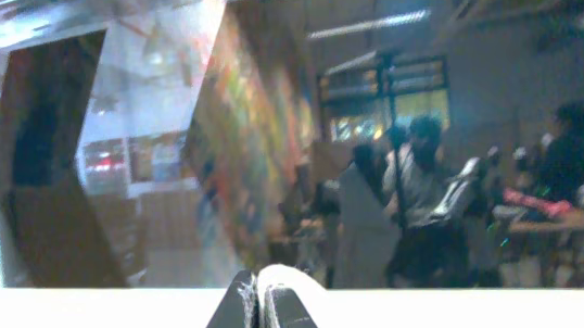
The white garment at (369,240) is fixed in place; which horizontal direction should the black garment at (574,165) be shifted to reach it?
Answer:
Left.
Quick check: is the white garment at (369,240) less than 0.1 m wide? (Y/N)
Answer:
Y.
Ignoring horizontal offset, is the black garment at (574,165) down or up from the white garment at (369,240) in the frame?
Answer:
Up.
